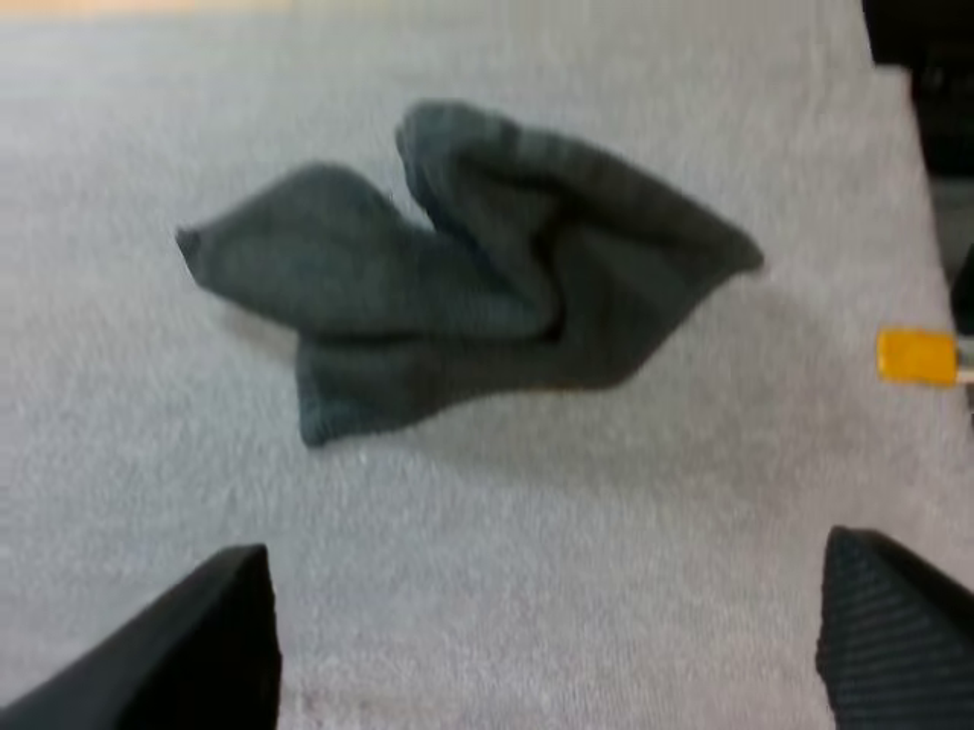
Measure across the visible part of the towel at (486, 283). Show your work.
Actual size ≈ 13.6 cm
Endpoints: (401, 123), (541, 386)
Apparent size = √((541 - 401)² + (386 - 123)²) = 298 px
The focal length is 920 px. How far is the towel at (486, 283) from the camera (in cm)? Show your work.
Distance = focal length · actual size / apparent size = 920 · 13.6 / 298 = 42.0 cm
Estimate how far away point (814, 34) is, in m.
0.56
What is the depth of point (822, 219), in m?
0.49
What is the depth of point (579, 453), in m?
0.43
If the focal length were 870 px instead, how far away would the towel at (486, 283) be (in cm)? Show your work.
Distance = focal length · actual size / apparent size = 870 · 13.6 / 298 = 39.7 cm
